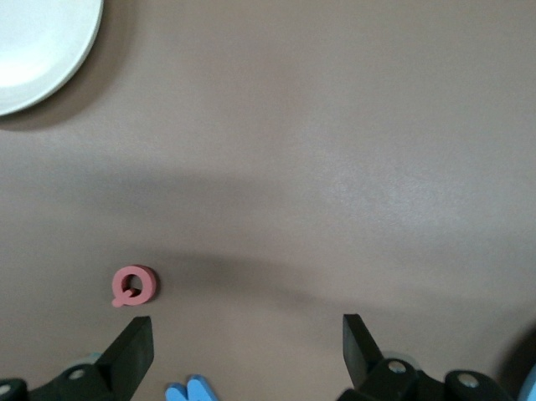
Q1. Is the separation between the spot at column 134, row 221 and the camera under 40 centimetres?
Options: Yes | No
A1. Yes

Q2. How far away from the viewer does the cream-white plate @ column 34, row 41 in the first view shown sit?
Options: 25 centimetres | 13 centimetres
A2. 25 centimetres

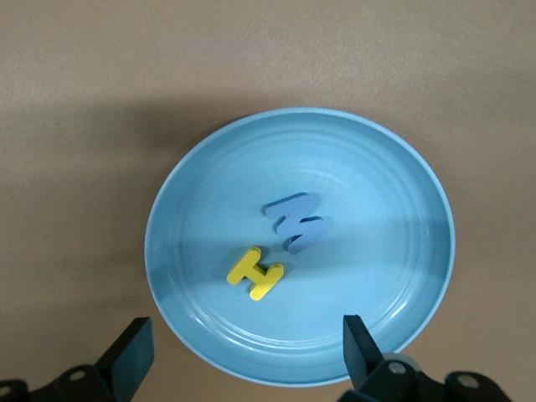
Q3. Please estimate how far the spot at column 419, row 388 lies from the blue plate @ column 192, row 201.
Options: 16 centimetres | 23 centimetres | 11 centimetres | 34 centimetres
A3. 16 centimetres

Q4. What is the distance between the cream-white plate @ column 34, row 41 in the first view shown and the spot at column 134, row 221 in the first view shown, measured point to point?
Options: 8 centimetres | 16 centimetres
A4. 16 centimetres

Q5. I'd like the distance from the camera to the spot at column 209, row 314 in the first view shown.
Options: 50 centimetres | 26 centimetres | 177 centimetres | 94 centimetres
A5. 26 centimetres

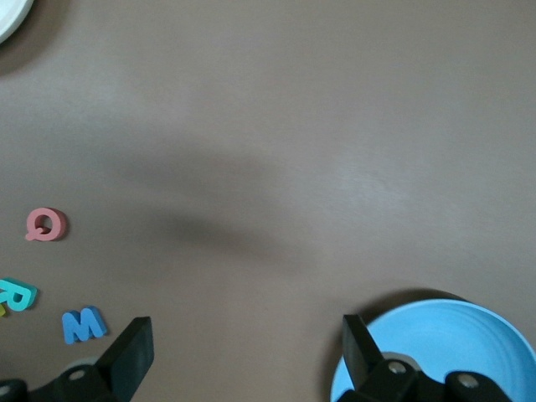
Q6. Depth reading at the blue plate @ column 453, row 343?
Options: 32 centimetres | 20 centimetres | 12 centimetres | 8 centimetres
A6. 32 centimetres

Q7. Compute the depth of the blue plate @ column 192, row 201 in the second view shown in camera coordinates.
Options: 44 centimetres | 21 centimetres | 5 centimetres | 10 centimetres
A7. 21 centimetres

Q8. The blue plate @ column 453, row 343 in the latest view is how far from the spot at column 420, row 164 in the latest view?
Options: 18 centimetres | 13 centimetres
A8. 18 centimetres

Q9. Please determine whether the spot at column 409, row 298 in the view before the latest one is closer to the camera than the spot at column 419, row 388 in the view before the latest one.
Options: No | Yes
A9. No

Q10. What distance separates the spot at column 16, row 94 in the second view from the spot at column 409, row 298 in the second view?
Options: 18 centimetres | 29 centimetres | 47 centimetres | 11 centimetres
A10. 29 centimetres

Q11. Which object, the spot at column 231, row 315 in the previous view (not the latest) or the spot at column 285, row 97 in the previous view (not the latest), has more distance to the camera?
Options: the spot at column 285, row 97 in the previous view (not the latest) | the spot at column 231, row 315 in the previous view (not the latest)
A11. the spot at column 231, row 315 in the previous view (not the latest)

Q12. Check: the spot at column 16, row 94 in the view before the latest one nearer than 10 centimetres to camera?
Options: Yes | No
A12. No

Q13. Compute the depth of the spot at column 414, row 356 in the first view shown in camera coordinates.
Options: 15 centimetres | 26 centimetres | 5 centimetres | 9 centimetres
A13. 26 centimetres

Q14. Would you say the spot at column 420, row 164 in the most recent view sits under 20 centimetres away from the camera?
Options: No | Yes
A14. No

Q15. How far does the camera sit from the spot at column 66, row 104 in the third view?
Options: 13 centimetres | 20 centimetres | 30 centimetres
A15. 30 centimetres

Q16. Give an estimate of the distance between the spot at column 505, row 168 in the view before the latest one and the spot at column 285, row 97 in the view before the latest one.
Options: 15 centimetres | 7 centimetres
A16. 15 centimetres

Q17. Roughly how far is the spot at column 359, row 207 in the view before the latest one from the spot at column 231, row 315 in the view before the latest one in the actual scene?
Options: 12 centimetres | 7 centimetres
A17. 12 centimetres

